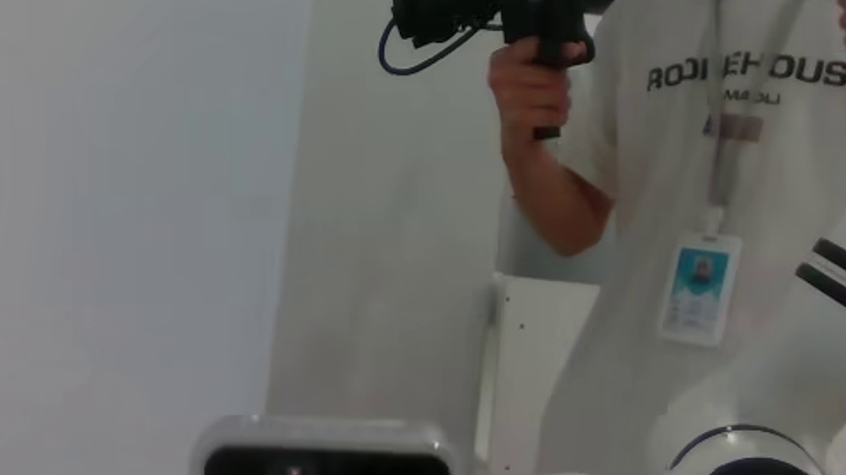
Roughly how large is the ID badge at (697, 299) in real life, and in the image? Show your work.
Actual size: about 10.3 cm
Endpoints: (689, 344), (711, 235)
Apparent size = sqrt((711 - 689)^2 + (344 - 235)^2) = 111 px
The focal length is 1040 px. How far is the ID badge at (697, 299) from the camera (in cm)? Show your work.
Distance = focal length * actual size / apparent size = 1040 * 10.3 / 111 = 96.5 cm
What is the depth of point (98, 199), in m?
0.753
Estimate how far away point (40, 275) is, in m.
0.743
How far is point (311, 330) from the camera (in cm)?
173.3
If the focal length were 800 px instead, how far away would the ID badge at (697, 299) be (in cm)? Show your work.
Distance = focal length * actual size / apparent size = 800 * 10.3 / 111 = 74.2 cm
